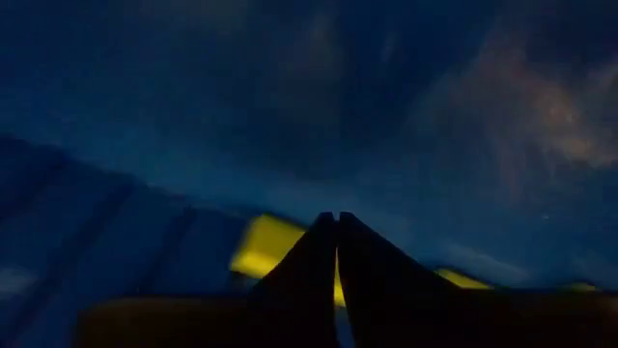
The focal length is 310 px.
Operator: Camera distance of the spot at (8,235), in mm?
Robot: ~120mm
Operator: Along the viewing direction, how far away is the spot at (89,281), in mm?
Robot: ~121mm
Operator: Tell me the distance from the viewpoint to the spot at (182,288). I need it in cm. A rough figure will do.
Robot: ~13cm
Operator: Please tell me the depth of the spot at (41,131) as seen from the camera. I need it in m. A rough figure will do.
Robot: ~0.14m
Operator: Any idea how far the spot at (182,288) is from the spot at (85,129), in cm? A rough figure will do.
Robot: ~8cm
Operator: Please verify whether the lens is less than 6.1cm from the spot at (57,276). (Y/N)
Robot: N
